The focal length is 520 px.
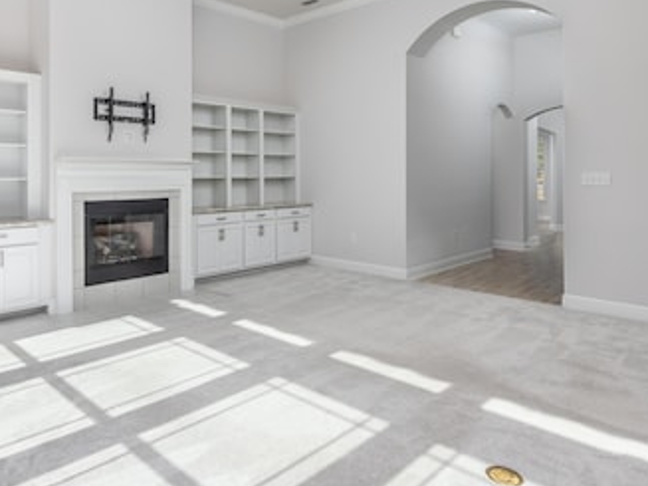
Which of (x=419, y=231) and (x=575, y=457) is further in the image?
(x=419, y=231)

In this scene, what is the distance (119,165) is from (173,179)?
690 millimetres

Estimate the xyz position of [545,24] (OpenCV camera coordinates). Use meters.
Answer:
(3.10, -3.19, 7.96)

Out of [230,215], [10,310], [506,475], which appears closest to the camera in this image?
[506,475]

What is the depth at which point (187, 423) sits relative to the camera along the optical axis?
2663 mm

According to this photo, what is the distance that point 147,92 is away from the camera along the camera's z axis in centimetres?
489

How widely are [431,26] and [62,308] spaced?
4.89 m

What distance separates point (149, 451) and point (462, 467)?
4.51 feet

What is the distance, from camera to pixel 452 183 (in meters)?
7.37

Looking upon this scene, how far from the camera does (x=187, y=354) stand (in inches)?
142

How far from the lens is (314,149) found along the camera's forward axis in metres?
7.06

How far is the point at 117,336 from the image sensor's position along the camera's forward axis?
388 centimetres

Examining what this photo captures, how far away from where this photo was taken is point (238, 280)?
607 centimetres

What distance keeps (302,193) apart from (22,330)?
13.8 feet

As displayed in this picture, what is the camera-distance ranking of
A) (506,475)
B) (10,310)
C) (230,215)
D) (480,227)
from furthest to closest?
(480,227) → (230,215) → (10,310) → (506,475)

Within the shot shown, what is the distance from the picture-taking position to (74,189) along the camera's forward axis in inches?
169

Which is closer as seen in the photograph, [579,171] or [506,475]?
[506,475]

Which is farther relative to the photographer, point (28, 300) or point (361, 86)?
point (361, 86)

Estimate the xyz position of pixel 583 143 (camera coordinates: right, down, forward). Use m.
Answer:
(2.27, -0.95, 5.22)

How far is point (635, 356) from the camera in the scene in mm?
4204

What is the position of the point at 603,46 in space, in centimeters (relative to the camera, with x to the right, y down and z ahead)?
(240, -178, 502)

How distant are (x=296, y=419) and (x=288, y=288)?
2.98 metres

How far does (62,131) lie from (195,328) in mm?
2124
